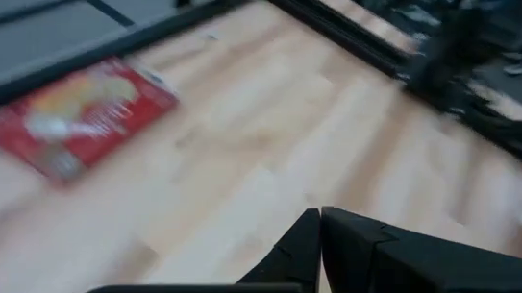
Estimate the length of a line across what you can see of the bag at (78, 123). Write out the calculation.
Actual span ≈ 17.8 cm
Edge pixels: (13, 154), (164, 84)
Apparent span = sqrt((164 - 13)^2 + (154 - 84)^2) = 166 px
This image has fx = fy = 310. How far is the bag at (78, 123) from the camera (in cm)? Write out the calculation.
Distance from the camera = focal length * actual span / apparent span = 310 * 17.8 / 166 = 33.2 cm
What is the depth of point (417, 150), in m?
0.50
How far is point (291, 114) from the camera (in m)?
0.46
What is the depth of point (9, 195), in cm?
28.3
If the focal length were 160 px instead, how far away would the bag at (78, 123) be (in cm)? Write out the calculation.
Distance from the camera = focal length * actual span / apparent span = 160 * 17.8 / 166 = 17.2 cm
